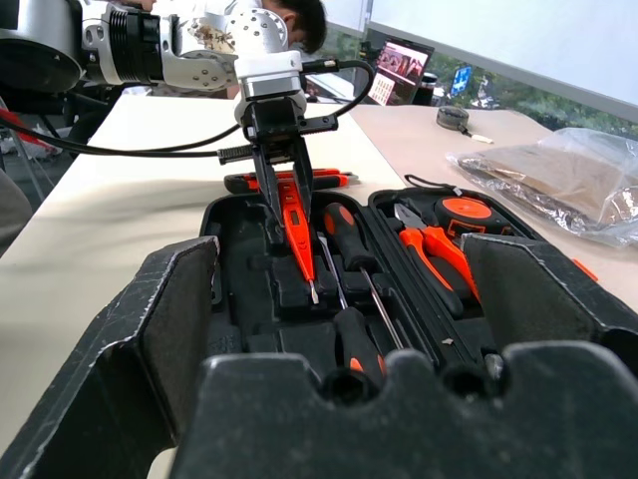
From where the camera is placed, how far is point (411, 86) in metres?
1.047

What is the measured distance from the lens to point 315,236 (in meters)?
0.337

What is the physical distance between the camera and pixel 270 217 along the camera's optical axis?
1.111 ft

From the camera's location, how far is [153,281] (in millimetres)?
67

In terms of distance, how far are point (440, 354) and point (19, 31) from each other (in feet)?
1.148

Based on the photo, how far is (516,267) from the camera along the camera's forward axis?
78 millimetres

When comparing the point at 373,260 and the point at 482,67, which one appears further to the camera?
the point at 482,67

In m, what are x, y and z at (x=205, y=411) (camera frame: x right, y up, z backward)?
(-0.013, -0.020, -0.044)

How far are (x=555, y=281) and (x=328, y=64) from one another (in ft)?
0.933

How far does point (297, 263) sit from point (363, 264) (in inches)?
2.00

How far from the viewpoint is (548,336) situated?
0.068 m

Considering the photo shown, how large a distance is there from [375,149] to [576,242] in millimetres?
286

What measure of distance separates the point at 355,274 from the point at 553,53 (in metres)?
0.777

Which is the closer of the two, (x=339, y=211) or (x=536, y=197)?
(x=339, y=211)

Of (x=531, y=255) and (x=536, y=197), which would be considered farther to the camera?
(x=536, y=197)

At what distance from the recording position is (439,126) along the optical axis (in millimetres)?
713

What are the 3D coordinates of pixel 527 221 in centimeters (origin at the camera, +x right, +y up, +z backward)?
(23.3, 1.7, -42.9)

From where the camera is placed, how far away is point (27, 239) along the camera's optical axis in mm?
320

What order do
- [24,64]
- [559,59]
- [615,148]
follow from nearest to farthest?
1. [24,64]
2. [615,148]
3. [559,59]

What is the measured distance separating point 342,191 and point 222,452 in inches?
16.59

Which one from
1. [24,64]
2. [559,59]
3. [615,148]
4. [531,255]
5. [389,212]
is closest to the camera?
[531,255]

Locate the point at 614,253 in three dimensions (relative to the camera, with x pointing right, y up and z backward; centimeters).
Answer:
(30.3, -1.8, -39.5)

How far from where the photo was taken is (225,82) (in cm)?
35.1
